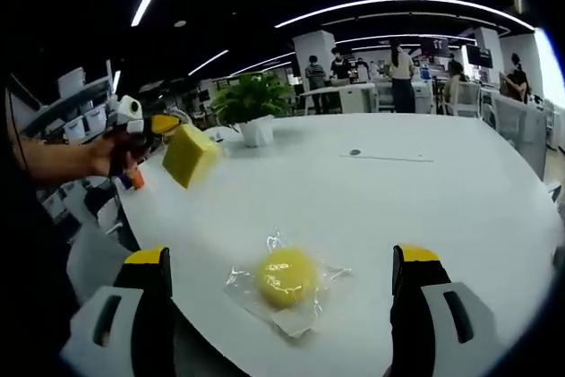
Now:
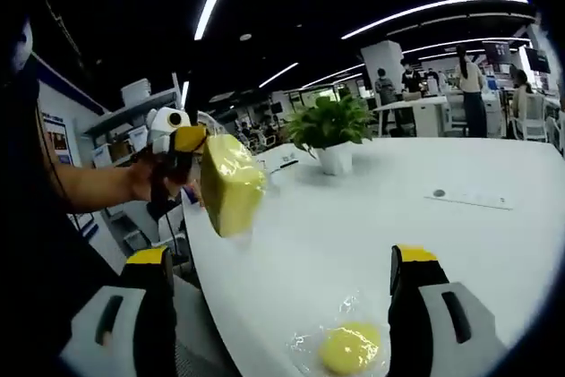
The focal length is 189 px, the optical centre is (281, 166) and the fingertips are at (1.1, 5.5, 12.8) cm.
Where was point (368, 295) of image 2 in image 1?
[293, 232]
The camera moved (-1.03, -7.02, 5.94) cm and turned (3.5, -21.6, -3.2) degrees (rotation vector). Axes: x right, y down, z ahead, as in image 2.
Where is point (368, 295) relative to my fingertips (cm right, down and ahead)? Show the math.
Match in image 1: (293, 232)
Lens distortion: too large to triangulate
Estimated depth ≈ 23.5 cm
Right of the camera ≈ 14.4 cm
Down from the camera ≈ 21.5 cm
From the fingertips = (right, down, depth) − fingertips = (14.4, 21.5, 23.5) − (1.1, 5.5, 12.8) = (13.3, 16.0, 10.7) cm
Between the fingers? no
